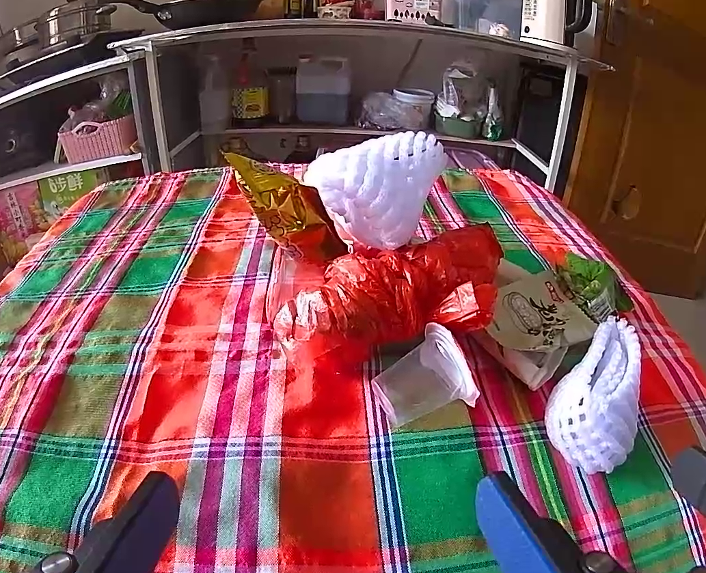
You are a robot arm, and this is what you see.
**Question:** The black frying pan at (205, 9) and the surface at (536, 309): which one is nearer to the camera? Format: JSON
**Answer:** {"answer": "surface at (536, 309)"}

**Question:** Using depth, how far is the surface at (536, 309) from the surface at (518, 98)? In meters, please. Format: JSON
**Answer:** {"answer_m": 1.274}

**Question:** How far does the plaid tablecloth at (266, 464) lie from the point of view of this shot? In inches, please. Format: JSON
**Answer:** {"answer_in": 6.8}

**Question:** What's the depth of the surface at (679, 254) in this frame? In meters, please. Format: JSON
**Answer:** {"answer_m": 1.217}

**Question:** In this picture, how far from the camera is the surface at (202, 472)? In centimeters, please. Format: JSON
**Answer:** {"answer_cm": 16.6}

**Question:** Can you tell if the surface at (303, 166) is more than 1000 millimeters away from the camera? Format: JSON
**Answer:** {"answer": false}

